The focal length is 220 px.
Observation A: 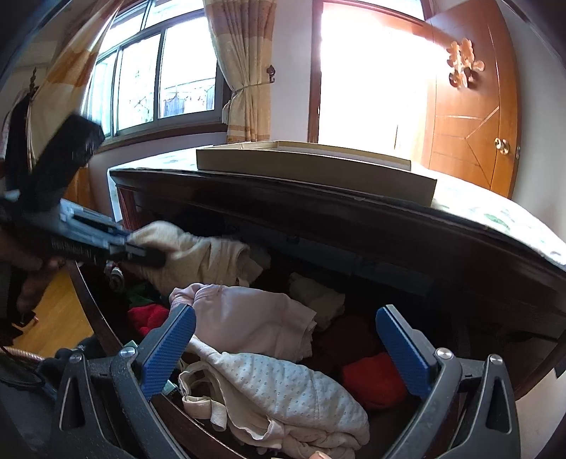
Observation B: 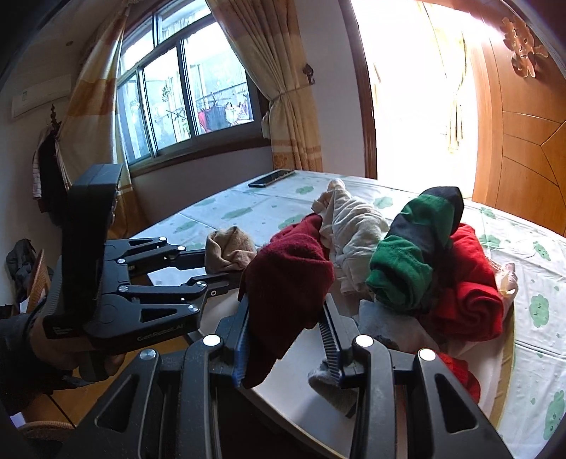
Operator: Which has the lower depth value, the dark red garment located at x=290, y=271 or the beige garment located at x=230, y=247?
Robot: the dark red garment
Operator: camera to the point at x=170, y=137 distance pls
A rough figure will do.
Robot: 145 cm
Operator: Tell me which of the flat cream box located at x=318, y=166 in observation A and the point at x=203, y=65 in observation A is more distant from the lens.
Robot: the point at x=203, y=65 in observation A
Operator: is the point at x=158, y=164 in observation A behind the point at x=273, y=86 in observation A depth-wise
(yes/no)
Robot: no
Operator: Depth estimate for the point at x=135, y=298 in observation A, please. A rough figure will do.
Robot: 20 cm
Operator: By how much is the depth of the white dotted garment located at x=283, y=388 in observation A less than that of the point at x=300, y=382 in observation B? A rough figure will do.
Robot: 3 cm
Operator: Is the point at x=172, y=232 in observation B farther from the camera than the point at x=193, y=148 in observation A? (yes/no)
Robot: no
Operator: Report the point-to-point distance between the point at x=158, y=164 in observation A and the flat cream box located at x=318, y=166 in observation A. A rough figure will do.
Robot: 35 cm
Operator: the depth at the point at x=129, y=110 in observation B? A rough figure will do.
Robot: 136 cm
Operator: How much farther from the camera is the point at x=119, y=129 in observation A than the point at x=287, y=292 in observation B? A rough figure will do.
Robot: 119 cm
